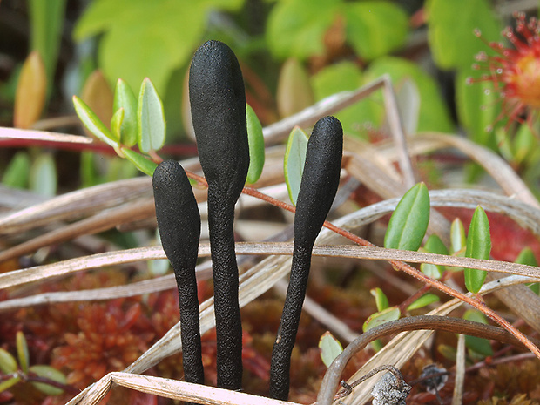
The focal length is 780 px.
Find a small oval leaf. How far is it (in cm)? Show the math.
Position in the image: (477, 248)
Edges: (473, 292), (481, 207)
Size in pixels = sqrt((481 - 473)^2 + (292 - 207)^2) = 85 px
True size: about 1.2 cm
Distance from the camera = focal length * true size / size in pixels = 780 * 1.2 / 85 = 11.0 cm
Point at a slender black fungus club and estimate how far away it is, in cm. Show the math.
Position in the image: (223, 187)
Edges: (215, 41), (231, 388)
Size in pixels = sqrt((231 - 215)^2 + (388 - 41)^2) = 347 px
True size: about 4.2 cm
Distance from the camera = focal length * true size / size in pixels = 780 * 4.2 / 347 = 9.4 cm
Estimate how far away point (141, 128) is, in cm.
11.5
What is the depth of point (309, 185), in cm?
9.4
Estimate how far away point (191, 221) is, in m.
0.096
